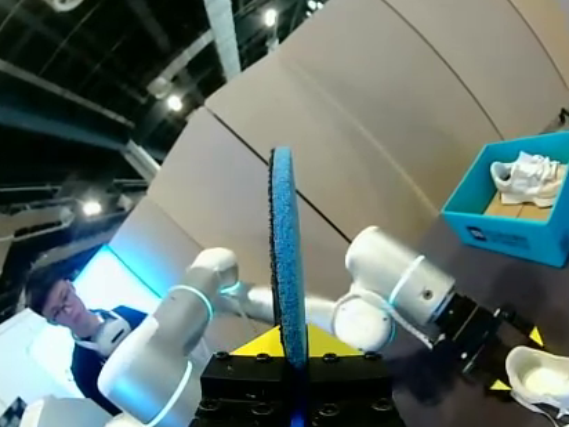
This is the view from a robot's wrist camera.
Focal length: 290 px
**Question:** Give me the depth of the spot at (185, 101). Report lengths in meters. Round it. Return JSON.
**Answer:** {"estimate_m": 6.2}

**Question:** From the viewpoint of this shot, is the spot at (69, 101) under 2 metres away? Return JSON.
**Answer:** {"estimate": false}

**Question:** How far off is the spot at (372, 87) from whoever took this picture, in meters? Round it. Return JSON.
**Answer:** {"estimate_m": 1.8}

